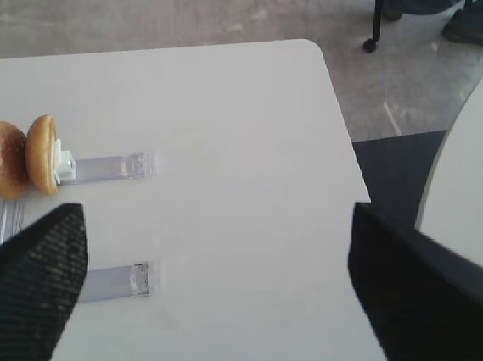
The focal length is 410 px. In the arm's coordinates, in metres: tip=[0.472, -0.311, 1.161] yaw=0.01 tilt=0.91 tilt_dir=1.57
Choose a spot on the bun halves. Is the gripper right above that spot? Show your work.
Bun halves: at (18, 157)
Going straight down, the gripper lands at: (214, 344)
Error right in the image ≈ -0.226 m
Error up in the image ≈ 0.189 m
Image right, in the arm's axes = (cos(yaw), sin(yaw)) = (cos(0.01), sin(0.01)) = (1.000, 0.010)
Image up, in the arm's axes = (-sin(yaw), cos(yaw)) = (-0.010, 1.000)
Move = error right × image right + error up × image up = -0.226 × (1.000, 0.010) + 0.189 × (-0.010, 1.000) = (-0.228, 0.187) m
Target = tip + move = (0.472, -0.311) + (-0.228, 0.187) = (0.244, -0.124) m
Length of the move = √((-0.228)² + 0.187²) = 0.295 m
Lined up (within 0.02 m)? 0.295 ≥ 0.02, so no
